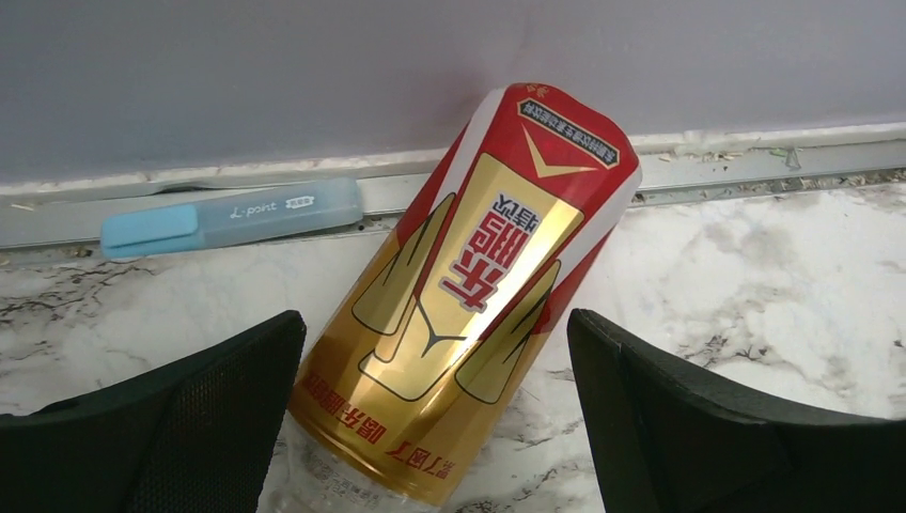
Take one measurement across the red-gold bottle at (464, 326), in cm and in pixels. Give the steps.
Real size ≈ 6.1 cm
Opposite edges: (368, 266), (528, 367)
Apparent size = √((528 − 368)² + (367 − 266)²) = 189 px
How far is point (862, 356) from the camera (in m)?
0.21
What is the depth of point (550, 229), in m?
0.15
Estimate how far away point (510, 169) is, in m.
0.15
